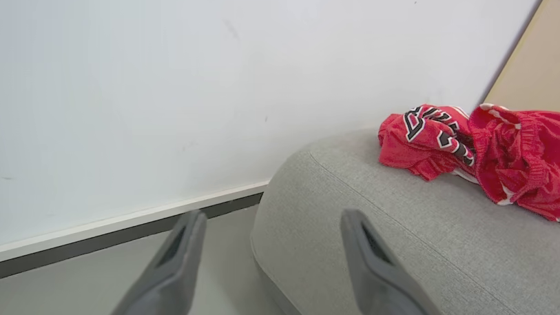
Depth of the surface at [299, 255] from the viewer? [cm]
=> ~50.6 centimetres
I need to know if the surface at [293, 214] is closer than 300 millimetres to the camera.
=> no
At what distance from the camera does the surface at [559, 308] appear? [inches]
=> ~13.1 inches
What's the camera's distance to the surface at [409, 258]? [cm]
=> ~39.8 centimetres
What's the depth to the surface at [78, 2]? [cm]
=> ~44.0 centimetres
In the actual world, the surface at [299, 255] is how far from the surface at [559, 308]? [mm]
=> ~310 millimetres
